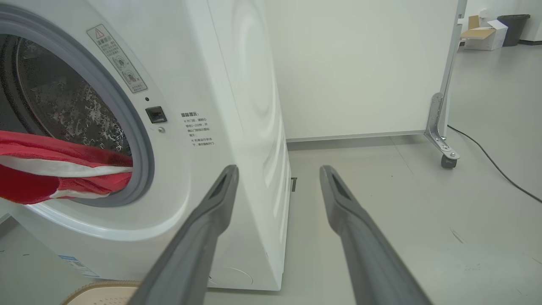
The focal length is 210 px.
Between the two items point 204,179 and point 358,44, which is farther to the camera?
point 358,44

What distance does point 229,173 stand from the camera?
0.330 feet

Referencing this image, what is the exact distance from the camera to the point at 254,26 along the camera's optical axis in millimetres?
403

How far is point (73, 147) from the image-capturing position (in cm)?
31.3

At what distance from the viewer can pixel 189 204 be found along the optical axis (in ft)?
1.072

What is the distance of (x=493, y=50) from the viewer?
79.53 inches

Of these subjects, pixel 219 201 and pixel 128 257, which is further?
pixel 128 257

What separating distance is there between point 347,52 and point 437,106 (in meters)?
0.412

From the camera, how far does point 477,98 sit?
1.151m

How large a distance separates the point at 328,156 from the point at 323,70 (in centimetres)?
35.5

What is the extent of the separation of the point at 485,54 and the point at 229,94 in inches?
112.90

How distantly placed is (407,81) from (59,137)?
3.424 ft

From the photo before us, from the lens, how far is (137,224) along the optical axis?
41.0 cm

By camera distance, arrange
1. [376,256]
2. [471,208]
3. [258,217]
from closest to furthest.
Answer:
[376,256] → [258,217] → [471,208]

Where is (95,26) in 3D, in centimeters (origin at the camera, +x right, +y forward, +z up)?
(-18.6, 21.4, 15.1)

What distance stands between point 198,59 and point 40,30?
19.8 centimetres

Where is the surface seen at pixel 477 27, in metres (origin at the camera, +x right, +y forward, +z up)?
(2.450, 2.249, 1.623)

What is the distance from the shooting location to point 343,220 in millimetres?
81

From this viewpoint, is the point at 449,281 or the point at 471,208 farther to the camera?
the point at 471,208

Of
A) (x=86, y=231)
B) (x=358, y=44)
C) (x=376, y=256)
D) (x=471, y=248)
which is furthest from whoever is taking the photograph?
(x=358, y=44)

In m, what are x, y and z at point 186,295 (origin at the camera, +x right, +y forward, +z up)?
(-0.022, 0.055, -0.035)

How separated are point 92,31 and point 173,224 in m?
0.290

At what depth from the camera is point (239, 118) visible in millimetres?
294
